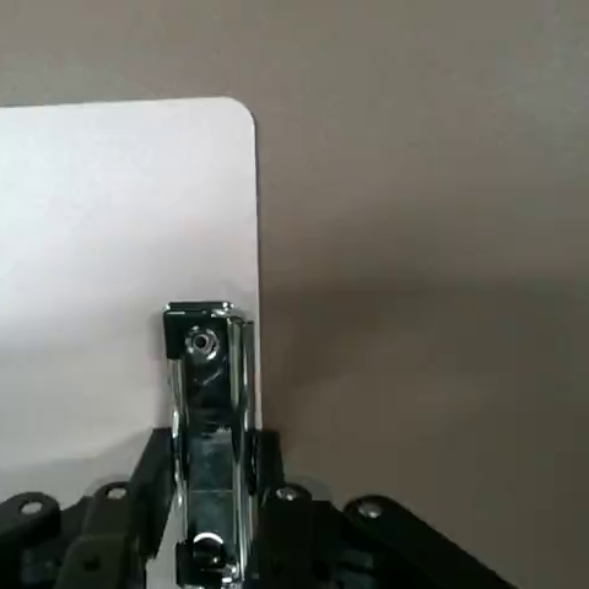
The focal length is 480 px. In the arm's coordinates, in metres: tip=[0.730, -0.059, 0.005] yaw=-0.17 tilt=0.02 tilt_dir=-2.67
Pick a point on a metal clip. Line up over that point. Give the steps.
Metal clip: at (206, 417)
Going straight down, the gripper lands at: (217, 455)
Gap right in the picture ≈ -0.002 m
Gap up in the picture ≈ 0.018 m
Picture right, in the arm's axes = (cos(yaw), sin(yaw)) = (cos(-0.17), sin(-0.17)) = (0.986, -0.169)
Picture up, in the arm's axes = (-sin(yaw), cos(yaw)) = (0.169, 0.986)
Move = gap right × picture right + gap up × picture up = -0.002 × (0.986, -0.169) + 0.018 × (0.169, 0.986) = (0.001, 0.018) m
New position = tip + move = (0.730, -0.059) + (0.001, 0.018) = (0.731, -0.041) m
Length of the move = √(0.001² + 0.018²) = 0.018 m
Lined up to begin with (within 0.02 m)? 0.018 < 0.02, so yes
